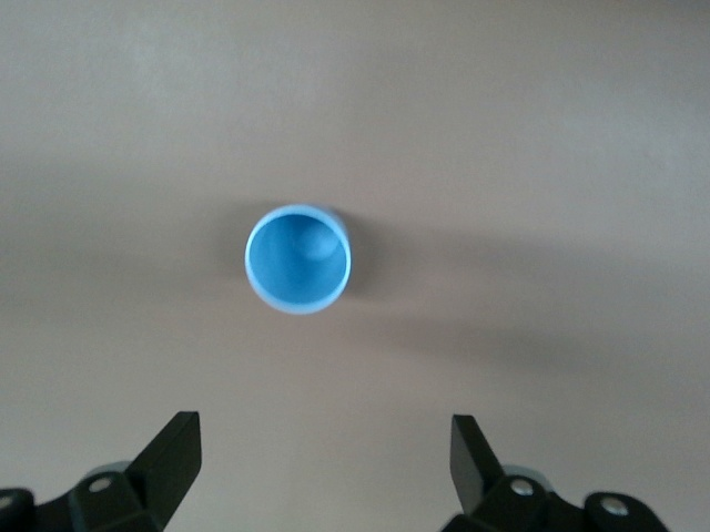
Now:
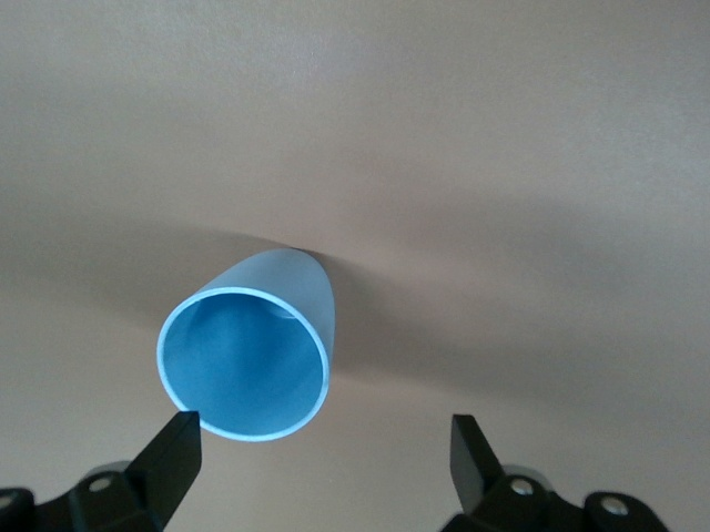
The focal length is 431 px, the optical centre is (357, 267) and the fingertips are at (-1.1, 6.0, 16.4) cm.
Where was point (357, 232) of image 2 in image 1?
[362, 191]
